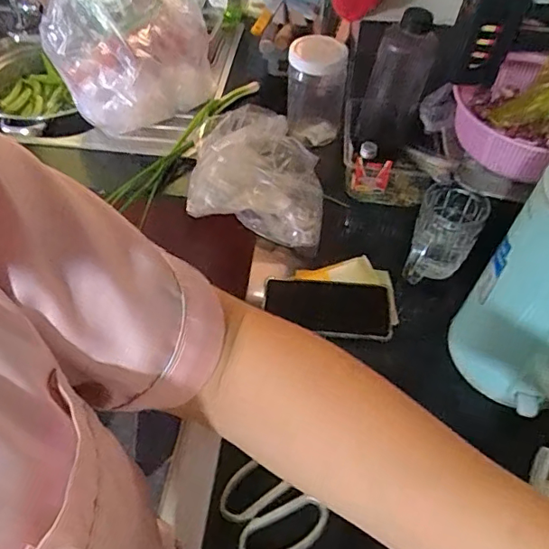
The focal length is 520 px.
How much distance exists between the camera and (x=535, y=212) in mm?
447

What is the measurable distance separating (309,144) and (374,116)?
0.394 ft

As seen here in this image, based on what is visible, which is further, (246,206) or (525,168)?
(246,206)

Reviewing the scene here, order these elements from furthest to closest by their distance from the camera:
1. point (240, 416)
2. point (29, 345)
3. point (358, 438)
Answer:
point (240, 416), point (358, 438), point (29, 345)

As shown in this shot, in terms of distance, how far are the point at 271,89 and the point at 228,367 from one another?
90.4 centimetres

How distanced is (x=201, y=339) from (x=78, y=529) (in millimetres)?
107

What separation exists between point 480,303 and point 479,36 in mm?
291

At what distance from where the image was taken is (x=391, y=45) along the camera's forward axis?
27.62 inches

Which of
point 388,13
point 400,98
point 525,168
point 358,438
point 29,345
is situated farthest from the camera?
point 400,98

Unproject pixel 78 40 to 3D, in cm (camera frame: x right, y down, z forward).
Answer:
(-30.1, -36.0, 79.1)

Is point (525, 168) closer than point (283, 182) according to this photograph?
Yes

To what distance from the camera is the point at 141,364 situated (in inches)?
9.89

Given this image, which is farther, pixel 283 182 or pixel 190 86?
pixel 190 86

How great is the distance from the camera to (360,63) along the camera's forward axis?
2.974 ft

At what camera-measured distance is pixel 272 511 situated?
1.635 ft

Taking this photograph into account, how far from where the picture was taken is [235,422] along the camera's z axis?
294 mm

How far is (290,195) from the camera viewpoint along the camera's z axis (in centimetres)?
72.8

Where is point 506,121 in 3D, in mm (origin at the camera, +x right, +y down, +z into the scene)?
(319, -211, 710)

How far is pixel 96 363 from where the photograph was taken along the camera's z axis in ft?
0.790

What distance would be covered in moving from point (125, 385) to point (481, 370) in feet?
1.471

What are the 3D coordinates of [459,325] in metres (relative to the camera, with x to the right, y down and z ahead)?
(0.214, 0.059, 0.597)

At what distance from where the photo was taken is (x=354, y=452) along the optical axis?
24.7cm

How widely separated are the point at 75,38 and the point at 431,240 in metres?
0.612
